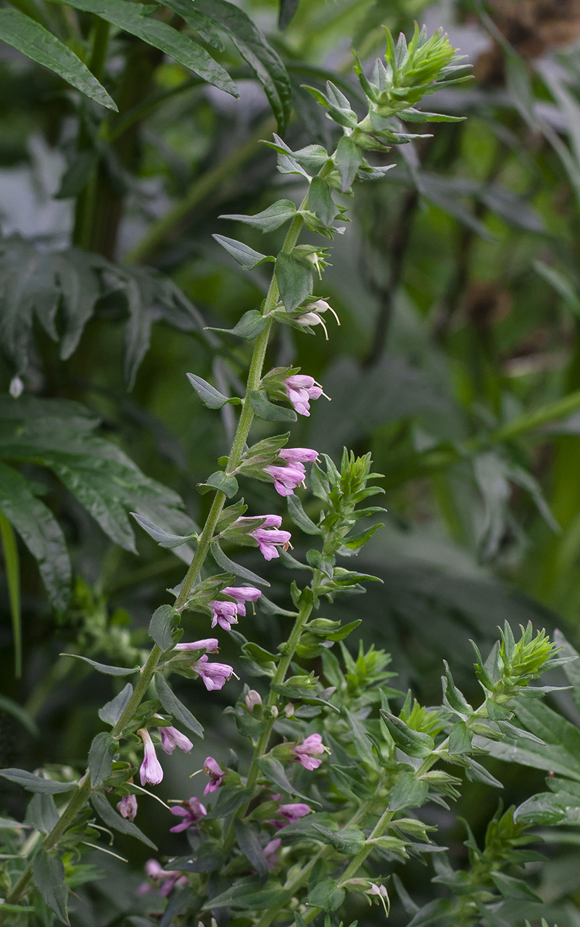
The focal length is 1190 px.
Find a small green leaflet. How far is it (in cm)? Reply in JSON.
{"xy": [103, 665], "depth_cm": 22.5}
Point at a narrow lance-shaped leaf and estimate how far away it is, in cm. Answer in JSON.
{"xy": [175, 705], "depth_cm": 22.0}
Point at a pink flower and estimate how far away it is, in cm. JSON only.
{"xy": [267, 534], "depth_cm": 22.7}
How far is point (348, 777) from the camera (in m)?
0.24
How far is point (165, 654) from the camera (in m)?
0.23
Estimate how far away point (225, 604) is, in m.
0.22
